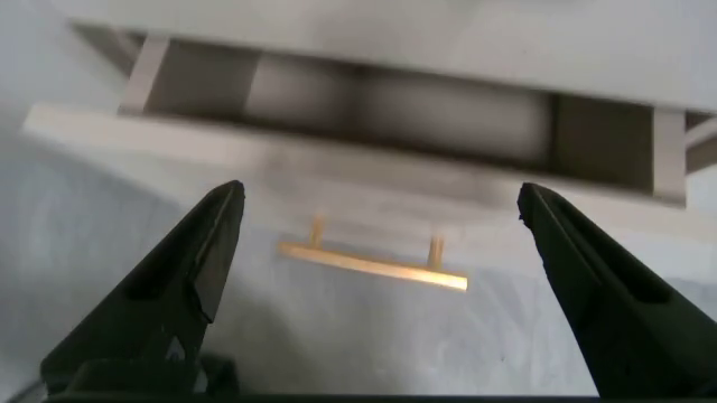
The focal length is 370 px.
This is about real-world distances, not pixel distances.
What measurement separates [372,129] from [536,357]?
0.502 meters

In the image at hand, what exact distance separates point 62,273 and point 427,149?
2.429 ft

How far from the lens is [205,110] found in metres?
0.300

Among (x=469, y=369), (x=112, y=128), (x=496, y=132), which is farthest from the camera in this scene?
(x=469, y=369)

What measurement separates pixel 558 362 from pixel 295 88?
599mm

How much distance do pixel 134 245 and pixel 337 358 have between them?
43.6cm

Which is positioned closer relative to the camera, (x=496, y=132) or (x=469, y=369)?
(x=496, y=132)

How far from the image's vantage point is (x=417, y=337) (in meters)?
0.627

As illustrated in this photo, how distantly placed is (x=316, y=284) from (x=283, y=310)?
0.241 ft

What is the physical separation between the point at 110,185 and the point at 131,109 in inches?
23.56

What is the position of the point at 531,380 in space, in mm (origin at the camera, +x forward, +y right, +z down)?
(596, 287, 296)

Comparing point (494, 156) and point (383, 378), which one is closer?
point (494, 156)

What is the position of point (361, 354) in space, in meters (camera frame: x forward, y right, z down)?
(0.625, 0.008, 0.265)

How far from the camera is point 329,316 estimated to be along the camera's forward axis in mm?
646

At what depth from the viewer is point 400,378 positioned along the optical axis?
24.12 inches

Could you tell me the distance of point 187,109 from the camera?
0.275 meters

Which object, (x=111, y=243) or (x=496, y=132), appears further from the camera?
(x=111, y=243)

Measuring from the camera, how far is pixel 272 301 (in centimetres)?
65.8

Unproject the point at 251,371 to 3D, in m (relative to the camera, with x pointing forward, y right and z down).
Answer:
(0.643, -0.185, 0.303)

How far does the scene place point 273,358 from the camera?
0.647 metres

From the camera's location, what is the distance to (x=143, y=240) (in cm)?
69.2

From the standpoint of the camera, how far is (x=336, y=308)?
64.9 centimetres

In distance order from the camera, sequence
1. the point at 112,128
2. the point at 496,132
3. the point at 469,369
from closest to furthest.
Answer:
the point at 112,128 < the point at 496,132 < the point at 469,369
